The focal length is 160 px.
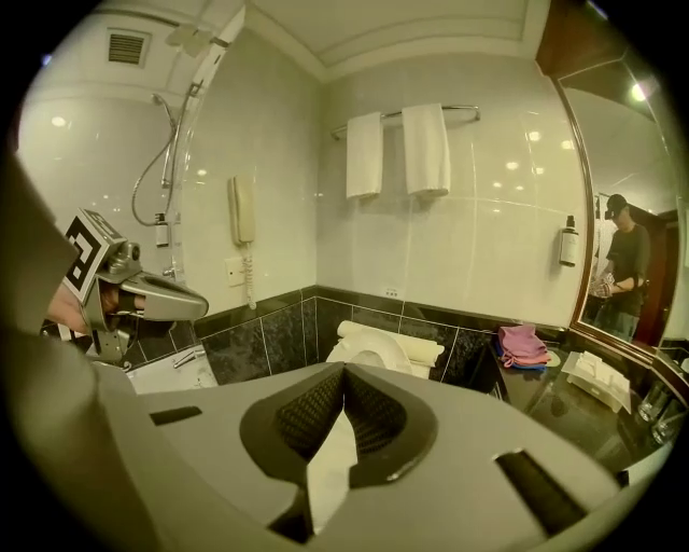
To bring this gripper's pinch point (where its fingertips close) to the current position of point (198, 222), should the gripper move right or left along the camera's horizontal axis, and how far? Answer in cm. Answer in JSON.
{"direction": "left", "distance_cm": 41.6}

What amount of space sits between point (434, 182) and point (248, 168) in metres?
0.611

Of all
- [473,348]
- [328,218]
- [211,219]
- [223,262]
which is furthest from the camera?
[328,218]

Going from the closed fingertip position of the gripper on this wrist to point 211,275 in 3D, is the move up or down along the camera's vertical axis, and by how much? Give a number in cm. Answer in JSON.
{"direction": "up", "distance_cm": 7.3}

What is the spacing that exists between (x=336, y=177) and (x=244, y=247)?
515 millimetres

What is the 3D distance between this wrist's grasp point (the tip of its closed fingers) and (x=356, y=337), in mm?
469

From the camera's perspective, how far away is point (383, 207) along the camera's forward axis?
0.605 metres

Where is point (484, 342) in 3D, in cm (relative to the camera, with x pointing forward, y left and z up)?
(48.9, -53.6, -23.2)

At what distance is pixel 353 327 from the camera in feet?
2.327

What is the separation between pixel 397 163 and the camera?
0.538 metres

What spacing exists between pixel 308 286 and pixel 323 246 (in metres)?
0.216

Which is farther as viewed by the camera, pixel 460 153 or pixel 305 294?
pixel 305 294

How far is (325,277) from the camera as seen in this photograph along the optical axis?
82.1 cm

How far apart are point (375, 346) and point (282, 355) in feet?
1.553

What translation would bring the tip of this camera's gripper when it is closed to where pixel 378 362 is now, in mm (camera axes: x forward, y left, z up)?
(383, -113, -209)

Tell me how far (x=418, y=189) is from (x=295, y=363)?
0.956 meters

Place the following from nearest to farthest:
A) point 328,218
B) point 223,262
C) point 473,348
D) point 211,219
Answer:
point 211,219, point 223,262, point 473,348, point 328,218

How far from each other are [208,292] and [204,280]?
39 millimetres

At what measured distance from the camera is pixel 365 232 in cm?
66.6

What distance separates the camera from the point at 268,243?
58.0 cm

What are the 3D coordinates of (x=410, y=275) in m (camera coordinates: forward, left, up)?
(0.605, -0.253, 0.025)

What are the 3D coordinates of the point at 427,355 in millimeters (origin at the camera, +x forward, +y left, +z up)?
(538, -307, -273)

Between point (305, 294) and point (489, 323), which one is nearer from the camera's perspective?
point (489, 323)

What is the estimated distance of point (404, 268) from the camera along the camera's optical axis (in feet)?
2.014

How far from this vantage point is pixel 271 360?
657mm

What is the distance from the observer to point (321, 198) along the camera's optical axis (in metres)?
0.749

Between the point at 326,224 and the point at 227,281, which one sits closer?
the point at 227,281
